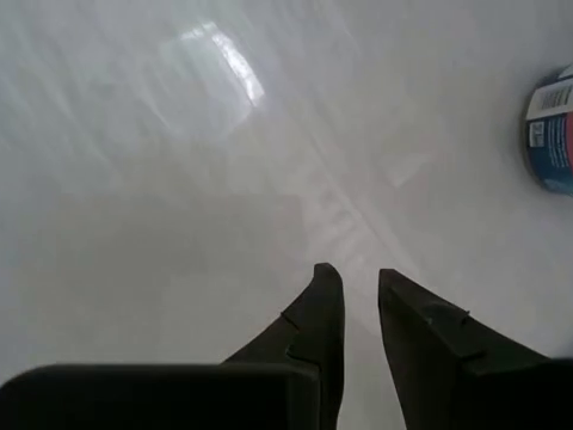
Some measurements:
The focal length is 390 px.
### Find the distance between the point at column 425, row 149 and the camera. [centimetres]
20.6 centimetres

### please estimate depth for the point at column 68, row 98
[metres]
0.163 metres

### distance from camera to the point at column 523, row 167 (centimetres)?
22.5 centimetres

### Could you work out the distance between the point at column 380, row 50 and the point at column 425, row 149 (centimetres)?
5.8 centimetres

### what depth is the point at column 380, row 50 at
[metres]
0.194 metres

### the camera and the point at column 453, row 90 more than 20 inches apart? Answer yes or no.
no

